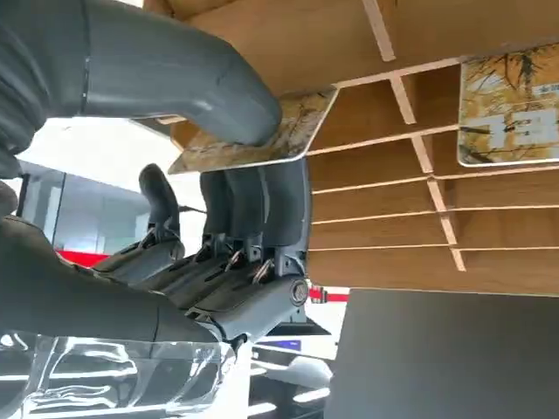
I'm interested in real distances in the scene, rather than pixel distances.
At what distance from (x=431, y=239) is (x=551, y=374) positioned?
116 millimetres

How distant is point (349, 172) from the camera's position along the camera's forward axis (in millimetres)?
182

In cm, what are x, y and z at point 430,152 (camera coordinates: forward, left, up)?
(15.0, -6.0, 2.3)

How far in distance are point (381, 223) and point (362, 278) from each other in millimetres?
45

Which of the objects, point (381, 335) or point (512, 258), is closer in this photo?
point (512, 258)

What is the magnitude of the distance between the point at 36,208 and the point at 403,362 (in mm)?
3359

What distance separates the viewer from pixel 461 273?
20.8cm

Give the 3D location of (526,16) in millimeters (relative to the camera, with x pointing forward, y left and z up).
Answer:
(98, -64, 50)

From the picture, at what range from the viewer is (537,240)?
0.171m

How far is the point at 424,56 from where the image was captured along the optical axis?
110 millimetres

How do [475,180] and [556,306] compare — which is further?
[556,306]

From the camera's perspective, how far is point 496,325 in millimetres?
248

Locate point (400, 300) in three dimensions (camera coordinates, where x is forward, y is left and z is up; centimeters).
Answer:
(29.4, -9.4, -7.1)

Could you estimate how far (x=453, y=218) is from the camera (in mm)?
186

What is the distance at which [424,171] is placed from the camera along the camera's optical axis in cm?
15.4

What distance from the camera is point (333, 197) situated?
210mm

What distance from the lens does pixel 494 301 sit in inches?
10.03

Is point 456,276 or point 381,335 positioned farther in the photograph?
point 381,335

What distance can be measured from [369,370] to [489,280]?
0.404ft

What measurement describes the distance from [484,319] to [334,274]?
4.15 inches

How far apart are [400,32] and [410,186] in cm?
8.6
